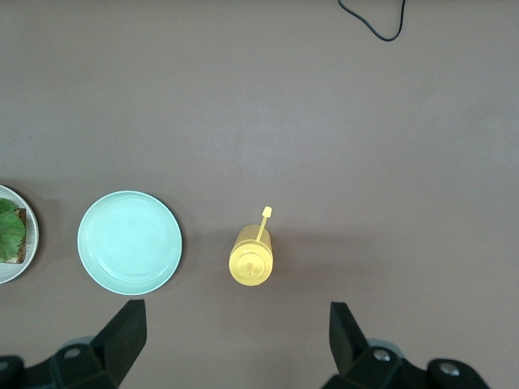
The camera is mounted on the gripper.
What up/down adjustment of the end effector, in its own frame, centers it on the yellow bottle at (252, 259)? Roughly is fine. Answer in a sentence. The TCP, moving up or down in the end effector's frame to center on the yellow bottle at (252, 259), needs to go 6 centimeters down.
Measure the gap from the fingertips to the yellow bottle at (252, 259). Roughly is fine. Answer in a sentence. The yellow bottle at (252, 259) is located 27 centimeters from the end effector's fingertips.
